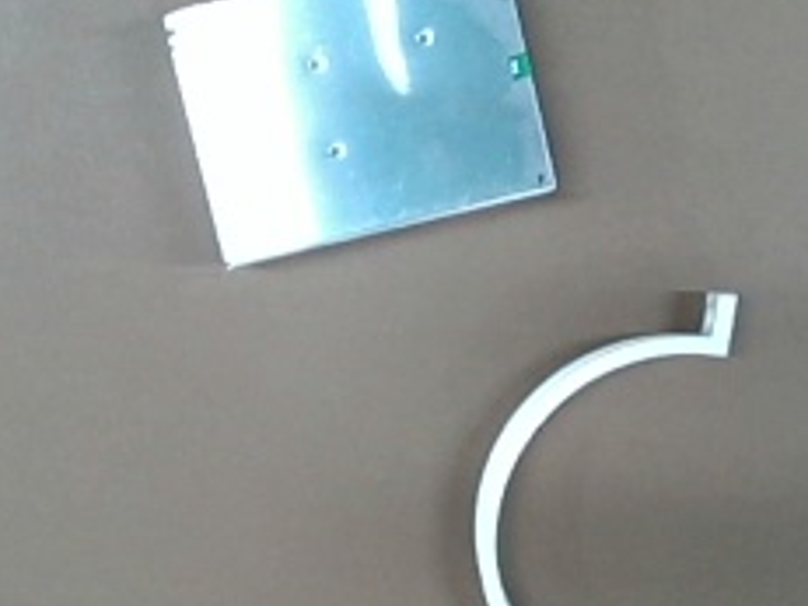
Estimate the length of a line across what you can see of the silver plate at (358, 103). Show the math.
Real size ≈ 13.1 cm
Opposite edges: (193, 142), (530, 61)
Size in the image = √((530 - 193)² + (142 - 61)²) = 347 px
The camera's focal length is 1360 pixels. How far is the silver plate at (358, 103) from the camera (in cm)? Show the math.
Distance from the camera = focal length · real size / size in the image = 1360 · 13.1 / 347 = 51.3 cm
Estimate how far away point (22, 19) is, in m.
0.546
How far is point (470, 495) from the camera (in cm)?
56.8
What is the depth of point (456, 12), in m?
0.509
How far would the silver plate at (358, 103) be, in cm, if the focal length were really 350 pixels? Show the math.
Distance from the camera = focal length · real size / size in the image = 350 · 13.1 / 347 = 13.2 cm
